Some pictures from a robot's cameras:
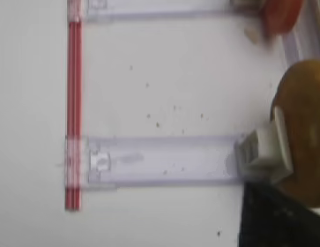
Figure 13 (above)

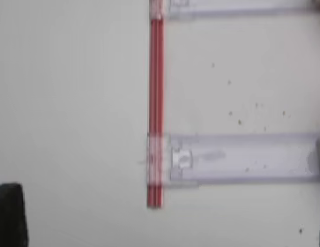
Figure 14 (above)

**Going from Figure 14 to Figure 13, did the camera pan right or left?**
right

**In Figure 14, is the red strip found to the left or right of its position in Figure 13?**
right

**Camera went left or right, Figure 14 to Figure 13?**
right

